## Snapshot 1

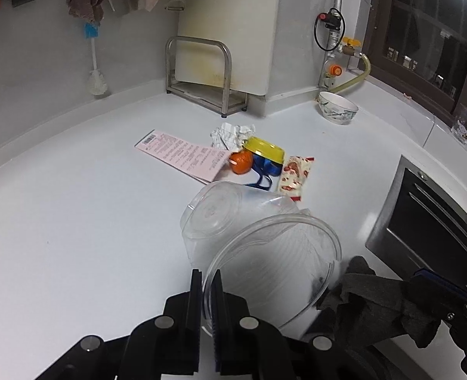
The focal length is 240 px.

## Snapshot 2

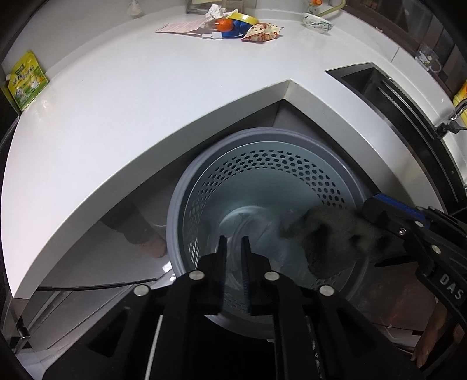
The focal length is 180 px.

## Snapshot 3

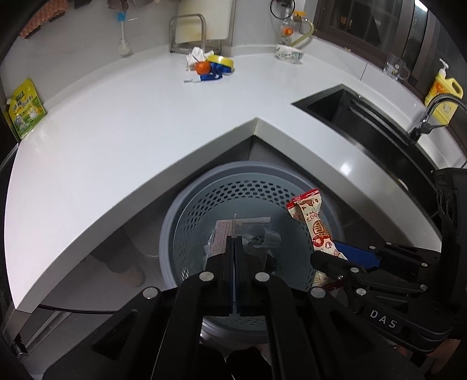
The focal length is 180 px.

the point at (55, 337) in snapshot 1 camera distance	15 cm
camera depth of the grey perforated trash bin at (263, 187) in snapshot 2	35 cm
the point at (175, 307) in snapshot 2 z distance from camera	6 cm
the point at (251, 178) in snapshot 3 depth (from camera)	30 cm
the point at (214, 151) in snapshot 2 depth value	21 cm
